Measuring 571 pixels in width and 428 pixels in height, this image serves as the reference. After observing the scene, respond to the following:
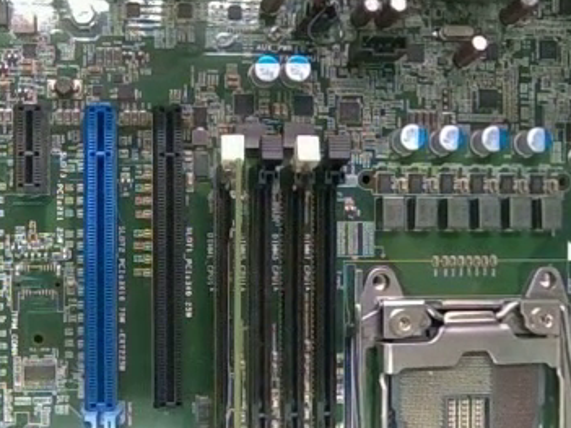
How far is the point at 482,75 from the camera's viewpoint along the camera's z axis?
22.1 centimetres

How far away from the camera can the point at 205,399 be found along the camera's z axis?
19.6cm

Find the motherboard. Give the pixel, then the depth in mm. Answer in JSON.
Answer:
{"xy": [52, 296], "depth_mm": 189}

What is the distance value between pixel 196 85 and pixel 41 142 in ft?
0.167

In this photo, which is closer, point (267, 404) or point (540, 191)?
point (267, 404)

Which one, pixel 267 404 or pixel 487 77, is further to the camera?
pixel 487 77

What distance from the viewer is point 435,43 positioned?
21.9cm

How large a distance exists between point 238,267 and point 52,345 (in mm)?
62

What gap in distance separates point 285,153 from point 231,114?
0.075ft

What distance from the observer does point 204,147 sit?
20.1 centimetres

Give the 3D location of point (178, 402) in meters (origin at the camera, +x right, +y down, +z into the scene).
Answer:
(-0.033, 0.058, 0.192)

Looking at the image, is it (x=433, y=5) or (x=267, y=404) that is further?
(x=433, y=5)

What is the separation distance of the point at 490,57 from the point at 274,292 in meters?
0.105

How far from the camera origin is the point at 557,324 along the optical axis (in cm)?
21.6

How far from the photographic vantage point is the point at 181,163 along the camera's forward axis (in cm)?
19.8

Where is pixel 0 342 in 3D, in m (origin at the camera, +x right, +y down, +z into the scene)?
(-0.087, 0.039, 0.185)

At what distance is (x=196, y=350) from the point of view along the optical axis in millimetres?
197

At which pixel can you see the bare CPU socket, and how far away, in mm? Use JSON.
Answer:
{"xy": [469, 417], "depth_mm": 210}

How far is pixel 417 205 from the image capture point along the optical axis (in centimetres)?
21.2
